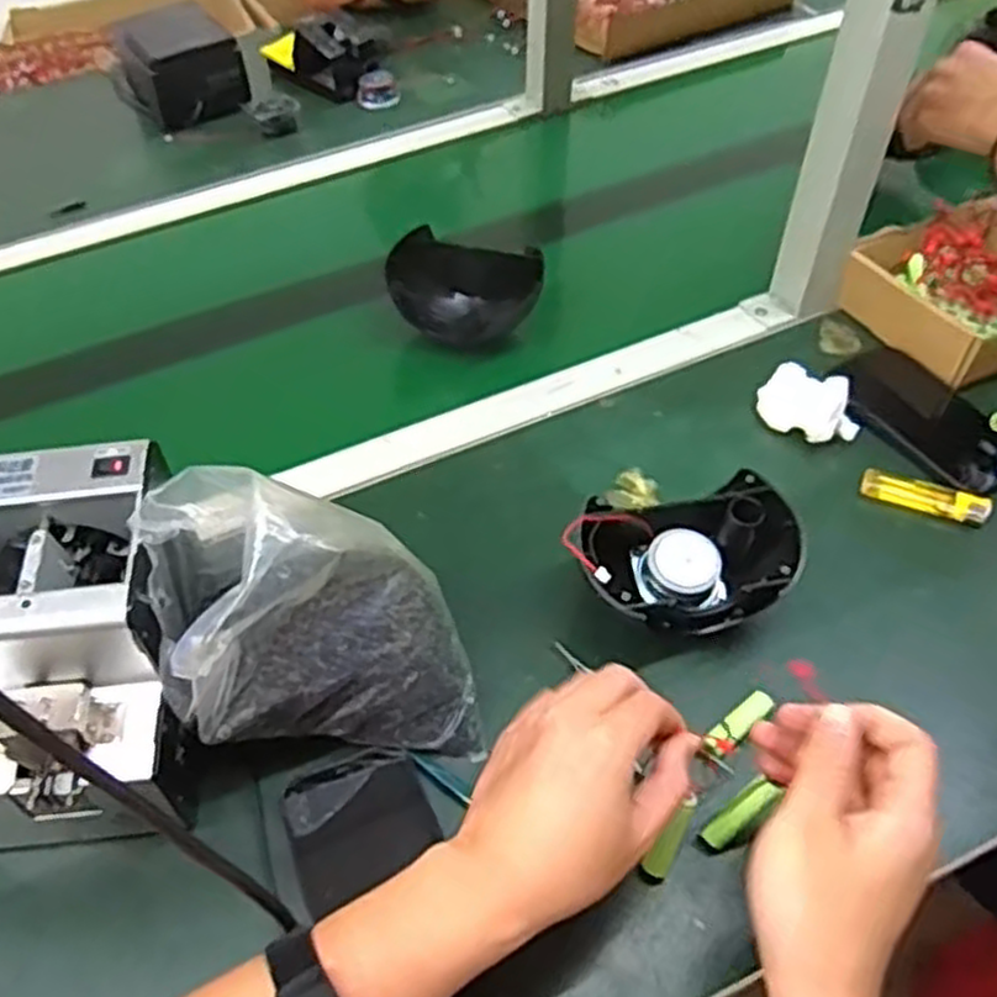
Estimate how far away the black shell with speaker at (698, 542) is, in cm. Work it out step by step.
Opposite edges: (586, 578), (803, 537)
True size ≈ 14.0 cm
Apparent size = √((803 - 586)² + (578 - 537)²) = 221 px
Focal length ≈ 900 px
Distance = focal length · true size / apparent size = 900 · 14.0 / 221 = 57.0 cm
